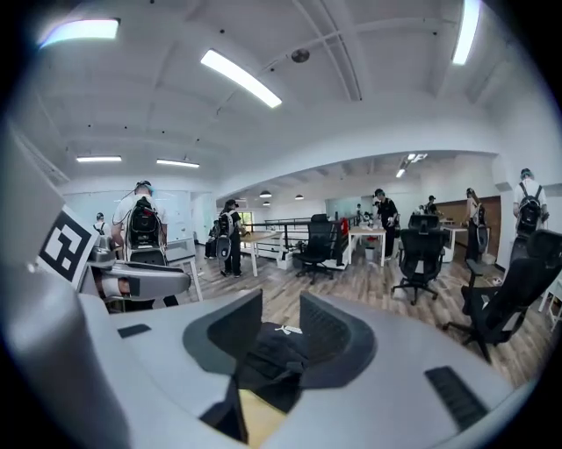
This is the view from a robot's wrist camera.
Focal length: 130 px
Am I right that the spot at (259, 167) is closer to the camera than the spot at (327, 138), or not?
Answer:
no
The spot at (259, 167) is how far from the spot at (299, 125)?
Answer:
4.9 ft
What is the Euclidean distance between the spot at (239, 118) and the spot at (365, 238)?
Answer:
20.1 ft
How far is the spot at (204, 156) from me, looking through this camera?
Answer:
13.3 ft
